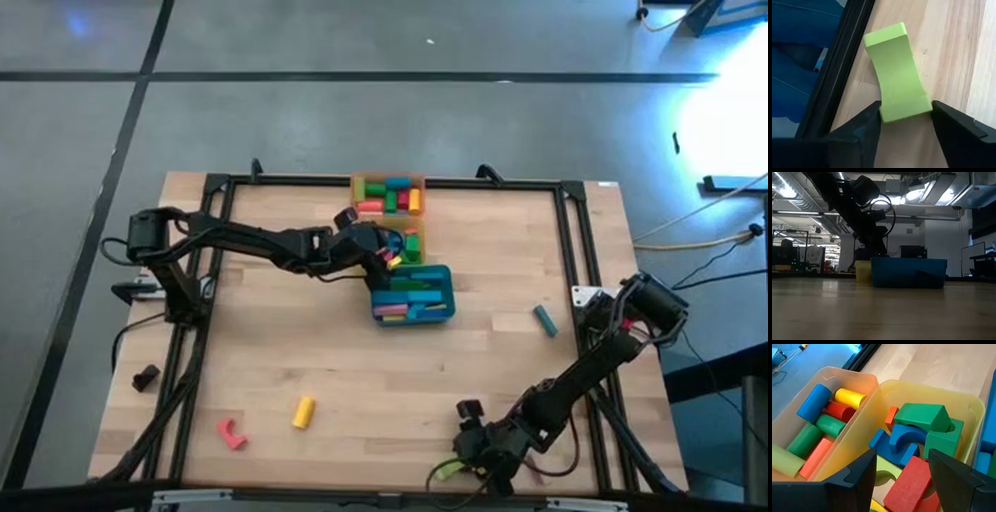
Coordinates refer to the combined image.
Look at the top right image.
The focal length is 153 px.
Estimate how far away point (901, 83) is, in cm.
10.1
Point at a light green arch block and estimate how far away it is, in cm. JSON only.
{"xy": [894, 65], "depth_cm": 10.3}
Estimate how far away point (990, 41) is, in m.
0.111
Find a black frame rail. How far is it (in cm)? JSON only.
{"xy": [842, 61], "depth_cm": 12.5}
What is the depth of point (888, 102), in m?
0.098
